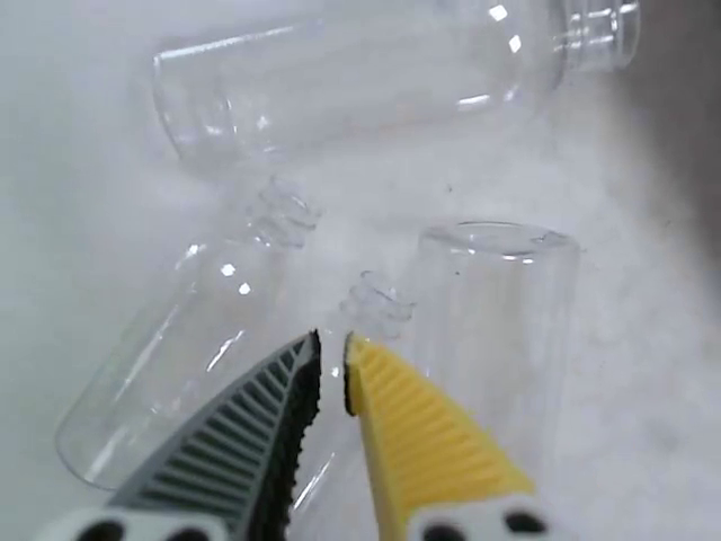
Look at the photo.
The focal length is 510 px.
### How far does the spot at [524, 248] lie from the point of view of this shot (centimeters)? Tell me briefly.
The range from the camera to the spot at [524, 248] is 16.1 cm.

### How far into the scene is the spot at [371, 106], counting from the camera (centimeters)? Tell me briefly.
The range from the camera to the spot at [371, 106] is 15.8 cm.

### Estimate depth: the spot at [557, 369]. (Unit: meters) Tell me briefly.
The spot at [557, 369] lies at roughly 0.166 m from the camera.

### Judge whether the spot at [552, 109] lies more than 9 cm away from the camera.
Yes.

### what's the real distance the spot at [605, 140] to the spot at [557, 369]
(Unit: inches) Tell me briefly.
As the crow flies, the spot at [605, 140] to the spot at [557, 369] is 2.9 in.

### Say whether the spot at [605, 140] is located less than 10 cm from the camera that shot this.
No.

